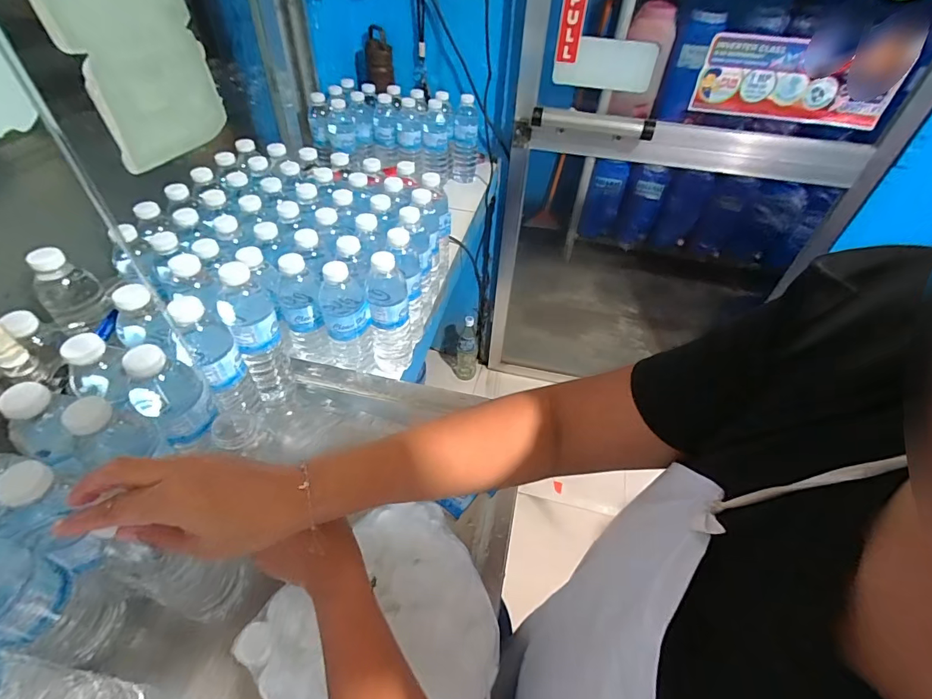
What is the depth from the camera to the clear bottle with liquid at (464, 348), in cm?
171.1
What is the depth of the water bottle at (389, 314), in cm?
66.1
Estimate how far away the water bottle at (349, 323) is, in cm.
62.7
